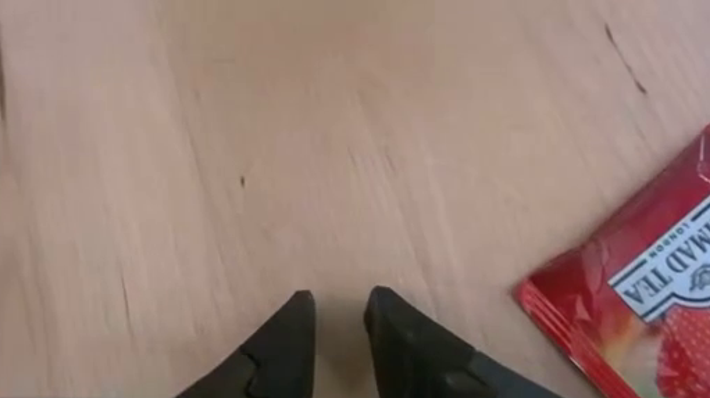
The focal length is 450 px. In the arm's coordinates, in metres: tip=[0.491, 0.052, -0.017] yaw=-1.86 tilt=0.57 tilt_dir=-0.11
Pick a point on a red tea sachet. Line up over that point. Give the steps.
Red tea sachet: pixel (656, 277)
Spot straight below the gripper: (344, 325)
Offset right in the image ≈ 0.067 m
Offset up in the image ≈ 0.009 m
Image right, in the arm's axes = (cos(yaw), sin(yaw)) = (cos(-1.86), sin(-1.86)) = (-0.285, -0.958)
Image up, in the arm's axes = (-sin(yaw), cos(yaw)) = (0.958, -0.285)
Move = offset right × image right + offset up × image up = 0.067 × (-0.285, -0.958) + 0.009 × (0.958, -0.285) = (-0.010, -0.067) m
Target = tip + move = (0.491, 0.052) + (-0.010, -0.067) = (0.481, -0.015) m
Length of the move = √((-0.010)² + (-0.067)²) = 0.068 m
Already lined up (within 0.02 m)? 0.068 ≥ 0.02, so no
